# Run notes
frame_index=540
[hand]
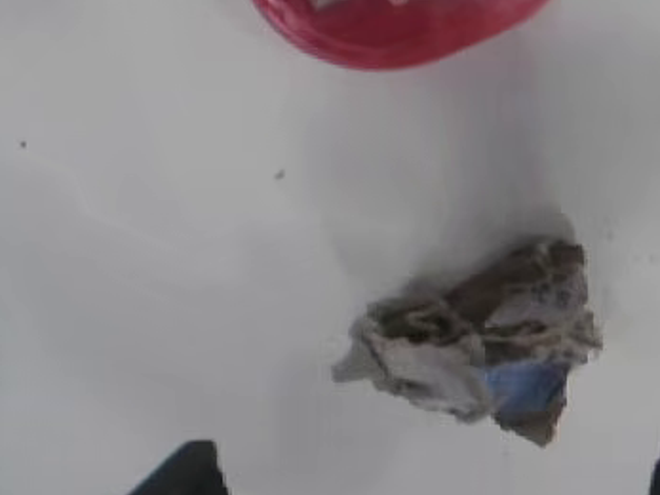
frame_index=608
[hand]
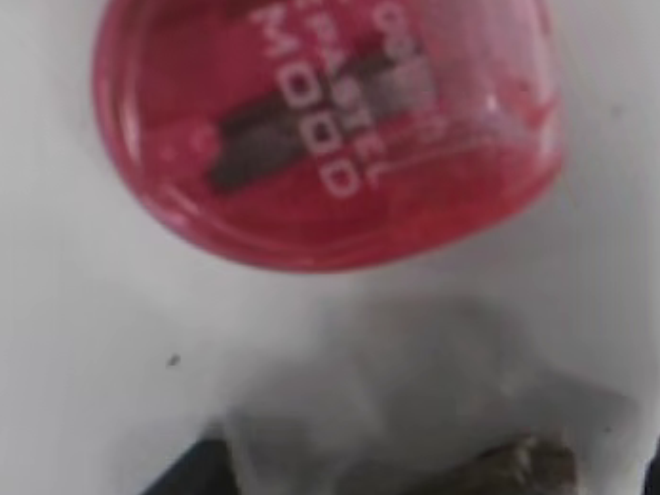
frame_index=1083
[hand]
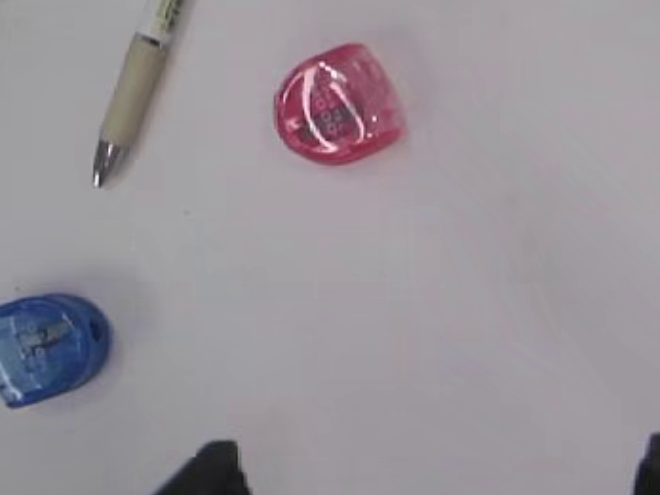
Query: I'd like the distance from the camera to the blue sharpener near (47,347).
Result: 33.9 centimeters
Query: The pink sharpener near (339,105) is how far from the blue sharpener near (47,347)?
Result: 13.2 centimeters
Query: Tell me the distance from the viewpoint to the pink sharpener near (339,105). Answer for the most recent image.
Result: 32.1 centimeters
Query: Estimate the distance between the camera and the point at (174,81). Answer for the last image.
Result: 34.8 centimeters
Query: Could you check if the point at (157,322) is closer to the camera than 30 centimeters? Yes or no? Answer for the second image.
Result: yes
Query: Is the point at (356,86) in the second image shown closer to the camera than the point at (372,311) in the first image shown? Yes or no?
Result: yes
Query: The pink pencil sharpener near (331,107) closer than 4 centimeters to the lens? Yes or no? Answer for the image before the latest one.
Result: no
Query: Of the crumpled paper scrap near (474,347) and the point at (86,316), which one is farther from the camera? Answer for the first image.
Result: the point at (86,316)
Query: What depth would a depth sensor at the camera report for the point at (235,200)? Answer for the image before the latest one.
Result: 8.6 centimeters
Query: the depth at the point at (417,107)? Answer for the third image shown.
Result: 33.2 centimeters
